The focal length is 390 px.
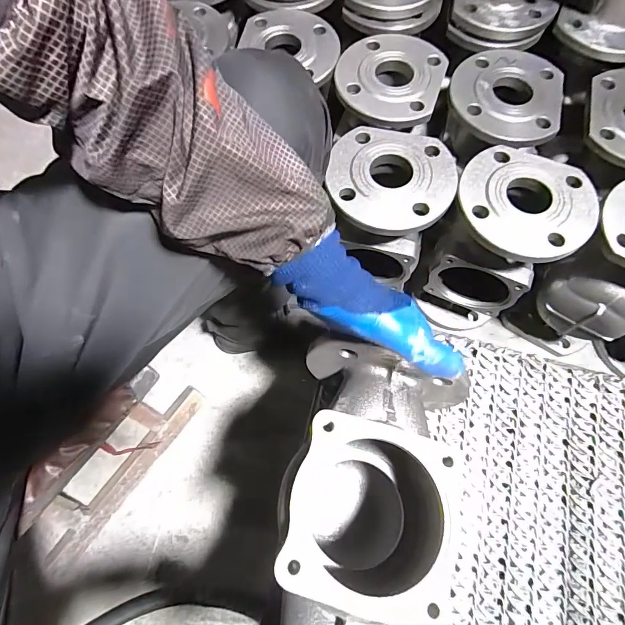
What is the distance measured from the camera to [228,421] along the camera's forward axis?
0.650m

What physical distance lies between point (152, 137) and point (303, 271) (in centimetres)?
12.5

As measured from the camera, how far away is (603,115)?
0.497 metres

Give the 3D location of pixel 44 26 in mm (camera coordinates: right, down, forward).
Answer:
(-110, -117, 159)

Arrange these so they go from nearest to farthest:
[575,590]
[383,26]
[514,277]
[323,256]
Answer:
[323,256]
[575,590]
[514,277]
[383,26]

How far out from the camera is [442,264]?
54.1 cm

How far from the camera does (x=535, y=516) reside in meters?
0.410

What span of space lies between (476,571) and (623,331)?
357mm

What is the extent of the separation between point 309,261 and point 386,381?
0.461 ft

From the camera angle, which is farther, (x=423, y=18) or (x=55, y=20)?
(x=423, y=18)

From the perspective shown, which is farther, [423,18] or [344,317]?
[423,18]

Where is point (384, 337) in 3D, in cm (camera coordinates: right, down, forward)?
(5.3, 1.9, 28.4)

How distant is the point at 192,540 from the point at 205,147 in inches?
23.15

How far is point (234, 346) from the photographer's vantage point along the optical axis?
64.1cm

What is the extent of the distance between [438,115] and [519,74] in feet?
0.514

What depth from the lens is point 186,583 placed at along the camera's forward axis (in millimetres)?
571

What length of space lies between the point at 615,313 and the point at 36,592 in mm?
881

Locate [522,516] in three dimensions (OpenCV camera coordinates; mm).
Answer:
(223, 217, 410)

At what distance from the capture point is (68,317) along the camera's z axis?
0.292 meters

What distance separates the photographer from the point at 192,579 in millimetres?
575

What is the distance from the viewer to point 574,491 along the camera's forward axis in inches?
16.52

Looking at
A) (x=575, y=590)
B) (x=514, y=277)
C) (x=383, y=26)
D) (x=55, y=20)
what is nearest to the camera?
(x=55, y=20)

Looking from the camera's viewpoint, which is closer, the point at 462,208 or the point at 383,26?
the point at 462,208
